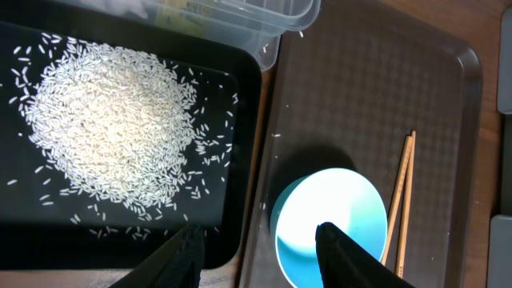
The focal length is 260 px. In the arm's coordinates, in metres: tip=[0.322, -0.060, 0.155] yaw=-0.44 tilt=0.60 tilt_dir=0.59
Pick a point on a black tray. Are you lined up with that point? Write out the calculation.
Black tray: pixel (46, 243)
Going straight down, the gripper lands at: (200, 188)
Offset right in the image: about -0.122 m
Offset up in the image: about -0.042 m
Image right, in the arm's axes = (cos(yaw), sin(yaw)) = (cos(-0.44), sin(-0.44)) = (0.905, -0.426)
Image up, in the arm's axes = (-sin(yaw), cos(yaw)) = (0.426, 0.905)
Move = offset right * image right + offset up * image up = -0.122 * (0.905, -0.426) + (-0.042) * (0.426, 0.905) = (-0.128, 0.014) m
Target = tip + move = (0.322, -0.060) + (-0.128, 0.014) = (0.194, -0.046) m
Length of the move = sqrt((-0.128)^2 + 0.014^2) = 0.129 m
Lined up (within 0.02 m)? 0.129 >= 0.02, so no
